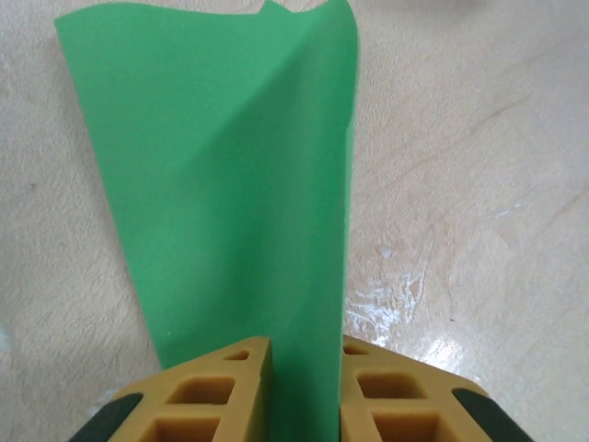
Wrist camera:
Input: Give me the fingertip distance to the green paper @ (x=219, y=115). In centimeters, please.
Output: My estimate: 7.1 cm.
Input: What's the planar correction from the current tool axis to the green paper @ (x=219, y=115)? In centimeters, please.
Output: Go 2.3 cm to the left and 5.2 cm up.
